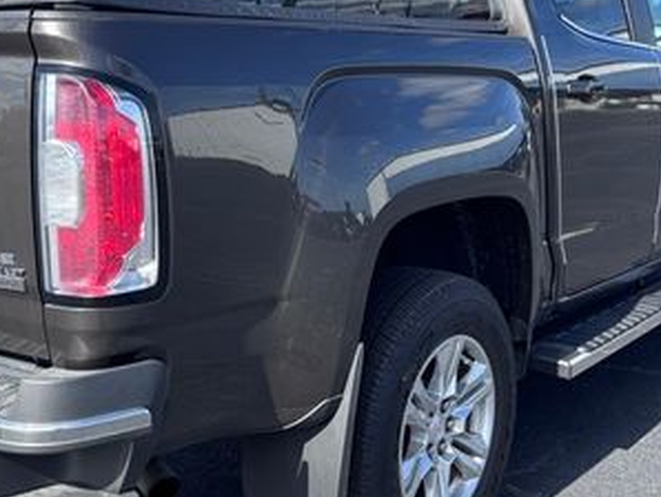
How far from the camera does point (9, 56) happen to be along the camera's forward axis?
232cm

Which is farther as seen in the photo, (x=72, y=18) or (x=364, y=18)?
(x=364, y=18)

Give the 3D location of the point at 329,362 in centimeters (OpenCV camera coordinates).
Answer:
(0, 28, 280)

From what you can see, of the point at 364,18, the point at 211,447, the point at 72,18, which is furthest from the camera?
the point at 211,447

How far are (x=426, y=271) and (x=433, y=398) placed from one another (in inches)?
14.4

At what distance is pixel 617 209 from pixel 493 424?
120 centimetres

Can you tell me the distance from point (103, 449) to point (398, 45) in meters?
1.36

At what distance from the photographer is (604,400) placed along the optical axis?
494cm

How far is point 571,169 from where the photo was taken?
3.91m

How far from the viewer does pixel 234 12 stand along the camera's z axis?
8.34ft

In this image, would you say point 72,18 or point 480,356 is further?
point 480,356

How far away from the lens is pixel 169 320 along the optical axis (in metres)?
2.41

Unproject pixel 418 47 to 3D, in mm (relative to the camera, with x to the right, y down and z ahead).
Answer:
(245, -563, 3104)

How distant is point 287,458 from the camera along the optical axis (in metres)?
2.88

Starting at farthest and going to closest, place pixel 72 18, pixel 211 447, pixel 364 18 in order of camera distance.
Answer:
1. pixel 211 447
2. pixel 364 18
3. pixel 72 18

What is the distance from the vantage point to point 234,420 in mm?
2647

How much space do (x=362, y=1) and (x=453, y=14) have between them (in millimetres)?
413

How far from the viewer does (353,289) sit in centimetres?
283

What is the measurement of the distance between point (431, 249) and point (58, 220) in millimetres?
1619

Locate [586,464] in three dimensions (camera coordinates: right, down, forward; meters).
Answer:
(0.94, 0.79, 4.23)

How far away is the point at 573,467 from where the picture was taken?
4208 millimetres

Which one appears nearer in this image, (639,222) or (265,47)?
(265,47)

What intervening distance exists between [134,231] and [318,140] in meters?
0.59
